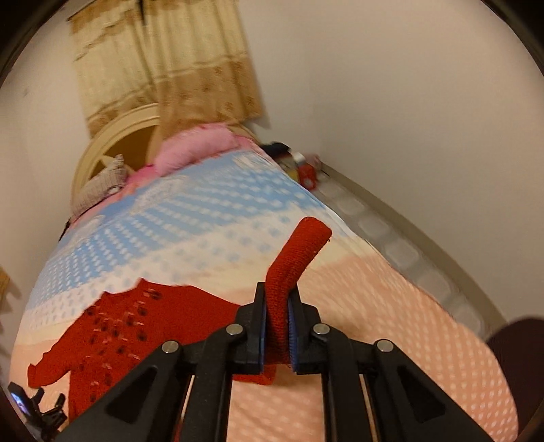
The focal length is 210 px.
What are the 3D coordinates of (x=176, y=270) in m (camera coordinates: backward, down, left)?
(-0.454, 0.085, 0.232)

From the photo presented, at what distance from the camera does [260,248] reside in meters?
0.47

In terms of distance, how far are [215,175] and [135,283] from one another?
59.5 cm

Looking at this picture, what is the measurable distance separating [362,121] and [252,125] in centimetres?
92.1

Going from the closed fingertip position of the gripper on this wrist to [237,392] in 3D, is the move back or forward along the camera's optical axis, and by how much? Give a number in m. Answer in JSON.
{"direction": "forward", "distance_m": 0.100}

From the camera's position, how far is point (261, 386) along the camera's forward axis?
0.23 m

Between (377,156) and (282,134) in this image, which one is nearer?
(377,156)

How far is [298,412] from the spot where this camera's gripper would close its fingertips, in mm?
204

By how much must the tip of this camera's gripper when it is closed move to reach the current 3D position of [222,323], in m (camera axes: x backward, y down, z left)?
(-0.189, 0.112, 0.087)

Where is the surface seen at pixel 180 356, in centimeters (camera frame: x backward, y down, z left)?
(-6.0, 4.3, 3.3)

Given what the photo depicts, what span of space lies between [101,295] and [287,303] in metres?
0.58

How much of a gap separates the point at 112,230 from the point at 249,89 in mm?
1412

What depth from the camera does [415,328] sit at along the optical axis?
25.8 centimetres

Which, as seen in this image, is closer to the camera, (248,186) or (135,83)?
(248,186)

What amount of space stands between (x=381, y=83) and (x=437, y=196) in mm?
695

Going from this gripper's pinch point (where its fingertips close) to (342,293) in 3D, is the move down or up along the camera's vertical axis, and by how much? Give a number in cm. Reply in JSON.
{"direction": "down", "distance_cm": 6.7}

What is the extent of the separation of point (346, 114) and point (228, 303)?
1.47 meters

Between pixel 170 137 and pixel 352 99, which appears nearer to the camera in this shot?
pixel 352 99

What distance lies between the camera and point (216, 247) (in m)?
0.49

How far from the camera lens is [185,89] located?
1.21m

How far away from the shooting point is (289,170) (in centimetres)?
163.1

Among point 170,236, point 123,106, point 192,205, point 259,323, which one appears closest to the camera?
point 259,323

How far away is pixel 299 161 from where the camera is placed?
1.71 metres

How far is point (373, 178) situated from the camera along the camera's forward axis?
1.32 m

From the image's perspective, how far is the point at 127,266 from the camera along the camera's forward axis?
0.50 metres

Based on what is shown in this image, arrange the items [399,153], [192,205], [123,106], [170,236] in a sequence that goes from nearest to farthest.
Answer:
[170,236]
[192,205]
[399,153]
[123,106]

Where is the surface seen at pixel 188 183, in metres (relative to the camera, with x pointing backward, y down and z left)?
(-0.887, -0.233, 0.392)
